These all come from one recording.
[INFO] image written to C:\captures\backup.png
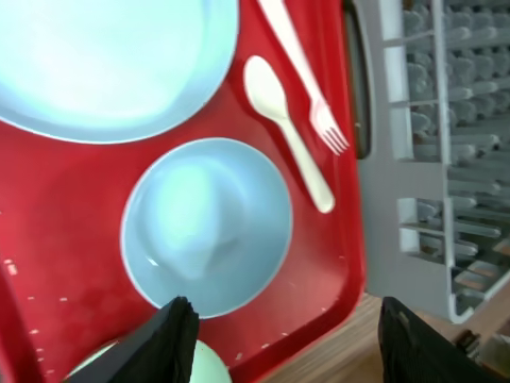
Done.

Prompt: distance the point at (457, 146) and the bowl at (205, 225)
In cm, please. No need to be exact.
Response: 28

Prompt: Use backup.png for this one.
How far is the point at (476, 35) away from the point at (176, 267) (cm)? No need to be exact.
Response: 45

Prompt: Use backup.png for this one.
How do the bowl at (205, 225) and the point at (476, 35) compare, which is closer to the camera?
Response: bowl at (205, 225)

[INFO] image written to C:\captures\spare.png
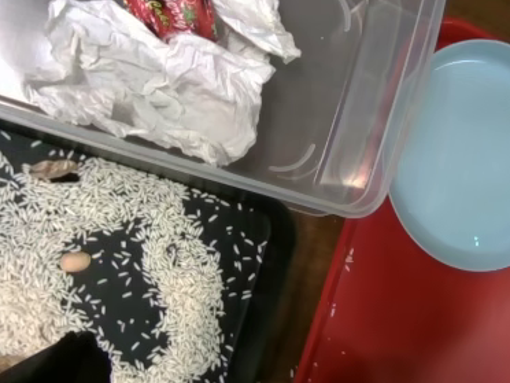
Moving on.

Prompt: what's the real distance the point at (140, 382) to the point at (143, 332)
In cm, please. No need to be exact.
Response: 3

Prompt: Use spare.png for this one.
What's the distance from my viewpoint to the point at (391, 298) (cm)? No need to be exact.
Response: 34

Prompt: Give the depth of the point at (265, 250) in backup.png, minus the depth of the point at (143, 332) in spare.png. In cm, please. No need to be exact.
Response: -5

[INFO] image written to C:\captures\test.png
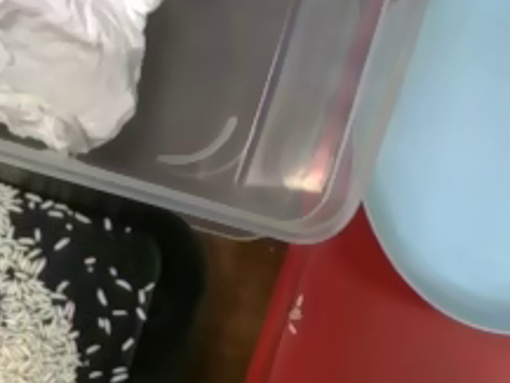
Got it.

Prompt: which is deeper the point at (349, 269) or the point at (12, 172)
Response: point at (349, 269)

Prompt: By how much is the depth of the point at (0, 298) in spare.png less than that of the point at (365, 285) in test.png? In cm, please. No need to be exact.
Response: 5

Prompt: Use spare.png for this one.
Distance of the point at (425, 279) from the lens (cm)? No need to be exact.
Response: 35

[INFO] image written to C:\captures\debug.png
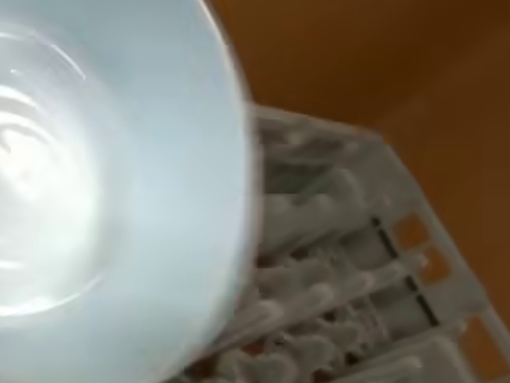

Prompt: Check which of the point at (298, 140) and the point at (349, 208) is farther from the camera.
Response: point at (349, 208)

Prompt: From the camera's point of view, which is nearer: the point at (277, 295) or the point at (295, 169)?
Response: point at (277, 295)

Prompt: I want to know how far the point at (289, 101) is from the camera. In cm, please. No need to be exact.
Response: 50

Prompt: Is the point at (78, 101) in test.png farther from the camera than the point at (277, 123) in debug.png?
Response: No.

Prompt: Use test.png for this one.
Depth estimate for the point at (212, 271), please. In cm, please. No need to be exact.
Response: 34

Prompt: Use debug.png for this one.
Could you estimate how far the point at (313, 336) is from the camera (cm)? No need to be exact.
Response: 36

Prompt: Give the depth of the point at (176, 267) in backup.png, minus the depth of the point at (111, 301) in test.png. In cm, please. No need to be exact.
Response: -6

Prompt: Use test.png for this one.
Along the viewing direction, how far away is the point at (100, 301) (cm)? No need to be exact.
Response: 32

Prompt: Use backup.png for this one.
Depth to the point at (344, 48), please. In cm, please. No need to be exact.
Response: 31

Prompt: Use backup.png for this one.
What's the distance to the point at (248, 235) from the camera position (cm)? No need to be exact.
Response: 28

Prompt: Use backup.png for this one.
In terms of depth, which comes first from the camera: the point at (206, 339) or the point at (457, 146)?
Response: point at (206, 339)

